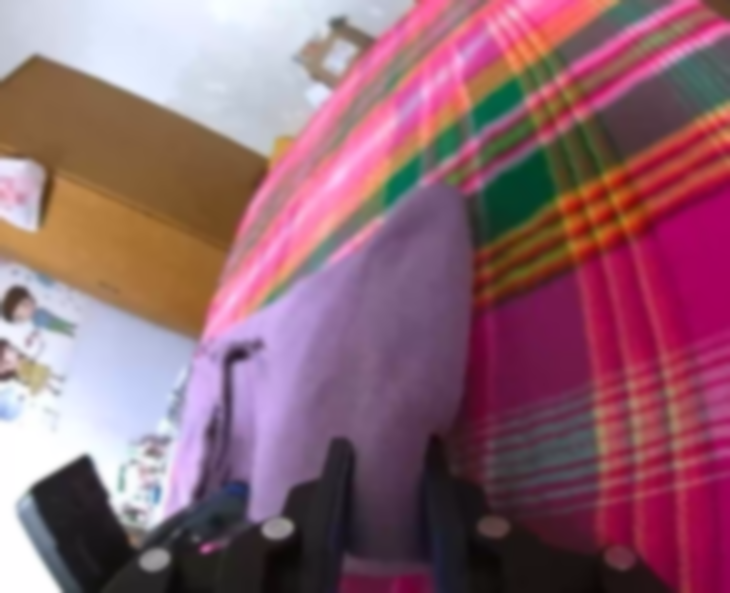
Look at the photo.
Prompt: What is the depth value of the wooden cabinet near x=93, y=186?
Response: Estimated at 46.6 in.

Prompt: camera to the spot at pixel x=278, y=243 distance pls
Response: Roughly 18.5 in from the viewpoint.

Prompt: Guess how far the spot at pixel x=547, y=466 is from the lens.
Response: I'd estimate 3.7 in.

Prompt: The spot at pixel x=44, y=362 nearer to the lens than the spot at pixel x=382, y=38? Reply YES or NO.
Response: NO

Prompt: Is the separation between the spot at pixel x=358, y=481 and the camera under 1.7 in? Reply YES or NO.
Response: NO

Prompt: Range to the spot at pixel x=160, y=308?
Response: It's 62.7 in away.

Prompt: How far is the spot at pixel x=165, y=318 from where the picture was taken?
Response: Its depth is about 66.8 in.

